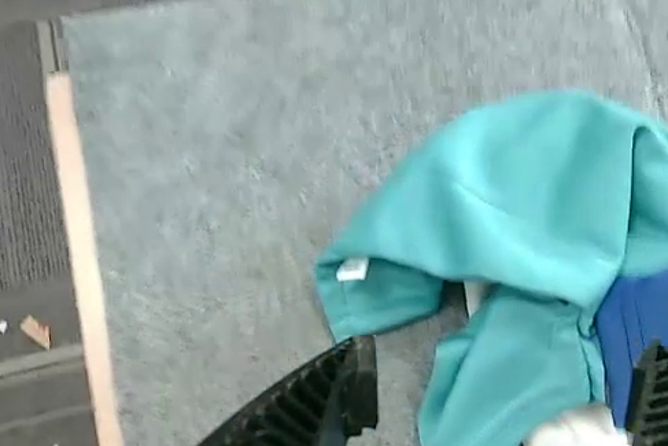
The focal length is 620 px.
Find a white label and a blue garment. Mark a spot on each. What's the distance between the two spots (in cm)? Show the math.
White label: at (354, 271), depth ≈ 29.2 cm
Blue garment: at (546, 195), depth ≈ 27.2 cm
Difference in the image plane ≈ 9.2 cm
Depth difference = 29.2 − 27.2 = 2.0 cm
Total distance = √(difference in the image plane² + depth difference²) = √(9.2² + 2.0²) = 9.4 cm
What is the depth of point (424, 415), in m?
0.28
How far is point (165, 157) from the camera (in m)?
0.32
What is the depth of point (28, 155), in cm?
77.3
